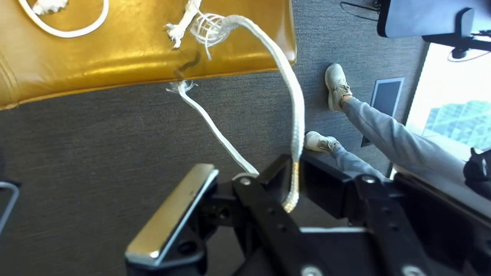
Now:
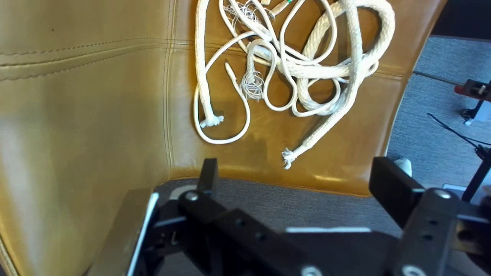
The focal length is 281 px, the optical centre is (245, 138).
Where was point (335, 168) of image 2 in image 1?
[239, 40]
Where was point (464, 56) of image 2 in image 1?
out of view
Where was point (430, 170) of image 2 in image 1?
[361, 70]
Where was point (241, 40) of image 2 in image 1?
out of view
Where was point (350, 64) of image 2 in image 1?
out of view
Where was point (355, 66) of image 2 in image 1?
out of view
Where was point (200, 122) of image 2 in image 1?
[32, 6]
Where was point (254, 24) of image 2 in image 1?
out of view
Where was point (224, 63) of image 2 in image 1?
out of view
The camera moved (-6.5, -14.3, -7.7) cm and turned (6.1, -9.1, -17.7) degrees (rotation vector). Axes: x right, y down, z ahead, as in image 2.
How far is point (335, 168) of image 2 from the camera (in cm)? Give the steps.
Same point in image 1: (239, 40)
Lens distortion: small
With the camera's turn undone = (239, 40) rotated by (-6.1, 9.1, 17.7) degrees = (308, 80)
Parallax in y = 80 - 168 = -88 px
Pixels from centre = 80 - 138 = -58 px
Depth = (focal length · move down - pixels from centre · move ahead) / parallax = (281 · (-14.3) - (-58) · (-7.7)) / (-88) = (-4018.3 - 446.6) / (-88) = -4464.9 / (-88) = 50.7 cm
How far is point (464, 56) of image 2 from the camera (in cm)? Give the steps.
Same point in image 1: out of view, so can't triangulate
Depth ≈ 133.3 cm
